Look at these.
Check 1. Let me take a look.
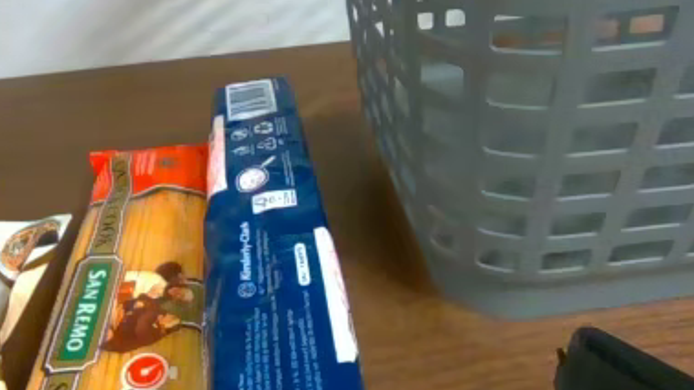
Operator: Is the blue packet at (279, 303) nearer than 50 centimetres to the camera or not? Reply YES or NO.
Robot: YES
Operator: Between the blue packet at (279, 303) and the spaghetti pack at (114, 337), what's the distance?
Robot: 9.8 centimetres
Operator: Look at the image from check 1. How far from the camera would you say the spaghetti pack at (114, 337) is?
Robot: 27.7 centimetres
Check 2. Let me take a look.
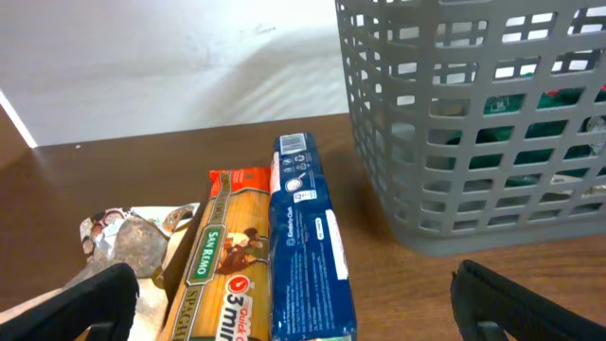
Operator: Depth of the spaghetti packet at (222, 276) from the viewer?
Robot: 27.5 centimetres
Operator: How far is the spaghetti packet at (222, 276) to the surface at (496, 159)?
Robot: 24.4 centimetres
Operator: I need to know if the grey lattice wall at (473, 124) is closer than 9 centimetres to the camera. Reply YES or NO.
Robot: NO
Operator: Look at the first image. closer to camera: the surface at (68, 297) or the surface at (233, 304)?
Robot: the surface at (233, 304)
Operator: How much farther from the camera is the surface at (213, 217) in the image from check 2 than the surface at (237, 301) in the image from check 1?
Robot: 10.9 centimetres
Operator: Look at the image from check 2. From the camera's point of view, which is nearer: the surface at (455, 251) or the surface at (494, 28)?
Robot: the surface at (494, 28)
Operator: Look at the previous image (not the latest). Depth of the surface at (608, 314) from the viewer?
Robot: 32.3 centimetres
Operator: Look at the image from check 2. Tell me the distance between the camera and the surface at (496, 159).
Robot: 22.7 centimetres
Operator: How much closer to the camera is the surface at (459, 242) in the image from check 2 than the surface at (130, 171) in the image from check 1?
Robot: 8.6 centimetres
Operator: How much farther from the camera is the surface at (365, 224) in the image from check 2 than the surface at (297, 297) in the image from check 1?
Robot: 11.5 centimetres
